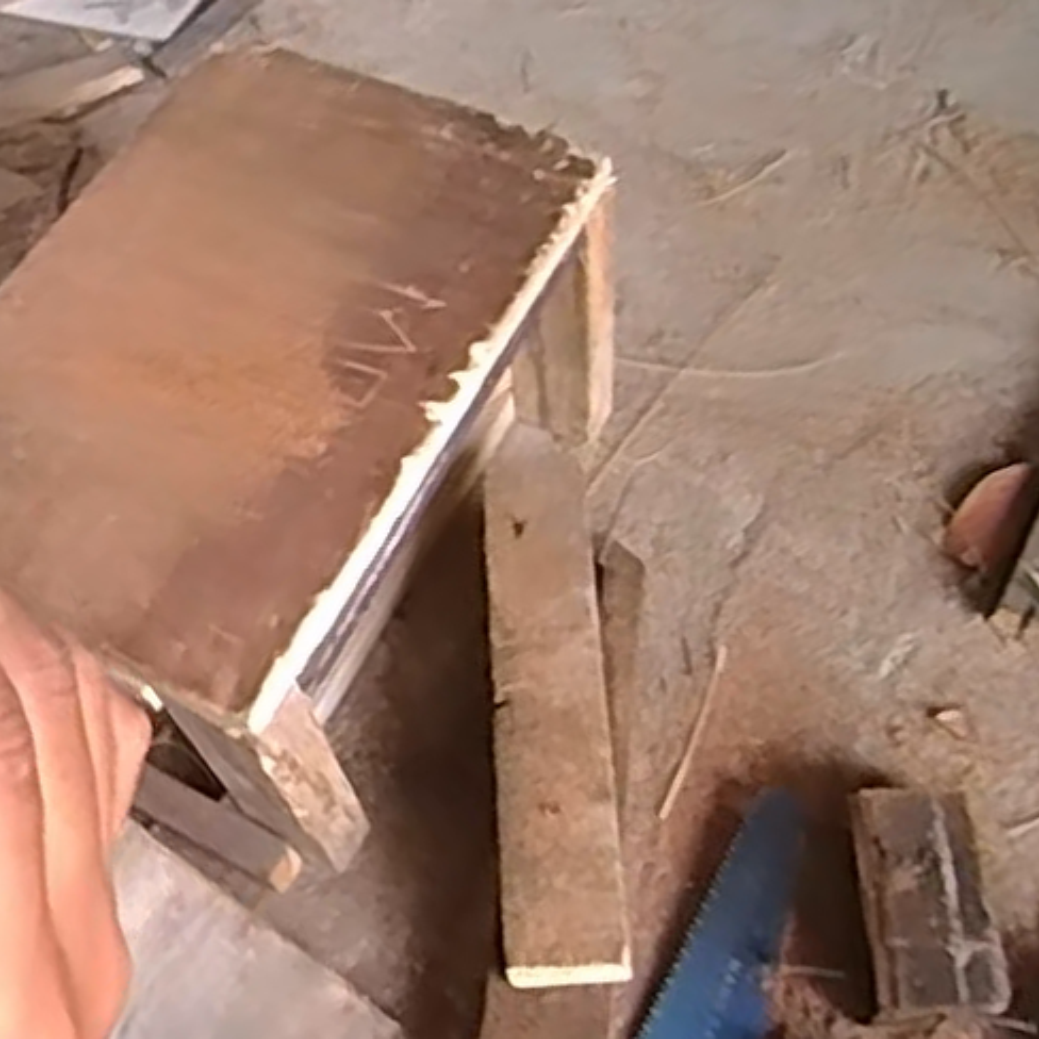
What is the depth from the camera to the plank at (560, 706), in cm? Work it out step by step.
Edge pixels: (531, 425), (571, 987)
True size across the line of sight ≈ 28.1 cm
Size in pixels = sqrt((571 - 531)^2 + (987 - 425)^2) = 563 px
Focal length ≈ 1300 px
Distance from the camera = focal length * true size / size in pixels = 1300 * 28.1 / 563 = 64.9 cm
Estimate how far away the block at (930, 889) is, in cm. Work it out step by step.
Edge pixels: (909, 788), (944, 1012)
True size across the line of sight ≈ 11.0 cm
Size in pixels = sqrt((944 - 909)^2 + (1012 - 788)^2) = 227 px
Distance from the camera = focal length * true size / size in pixels = 1300 * 11.0 / 227 = 63.0 cm
